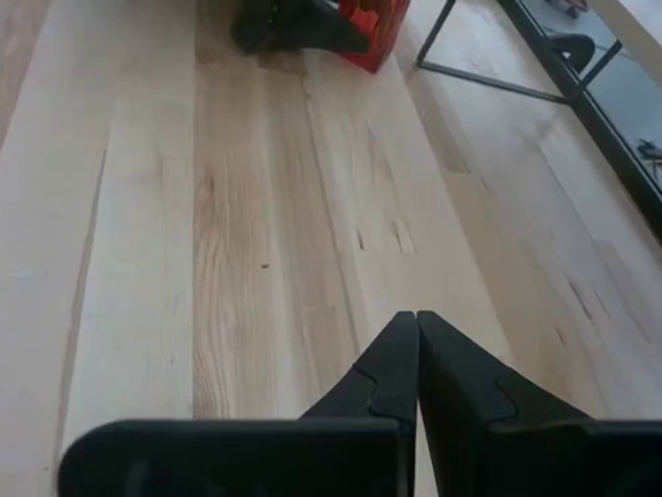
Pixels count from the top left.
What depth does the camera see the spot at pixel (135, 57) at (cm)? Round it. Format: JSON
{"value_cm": 30}
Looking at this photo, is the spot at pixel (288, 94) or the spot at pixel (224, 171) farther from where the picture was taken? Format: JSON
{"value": "spot at pixel (288, 94)"}
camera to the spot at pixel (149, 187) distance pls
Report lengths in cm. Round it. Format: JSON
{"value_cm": 24}
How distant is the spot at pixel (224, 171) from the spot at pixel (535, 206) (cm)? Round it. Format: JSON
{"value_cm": 24}
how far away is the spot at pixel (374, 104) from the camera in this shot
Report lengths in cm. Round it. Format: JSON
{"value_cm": 36}
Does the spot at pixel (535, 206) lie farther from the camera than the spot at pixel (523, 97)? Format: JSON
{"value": false}
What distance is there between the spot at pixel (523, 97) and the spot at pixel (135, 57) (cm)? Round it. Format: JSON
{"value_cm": 37}
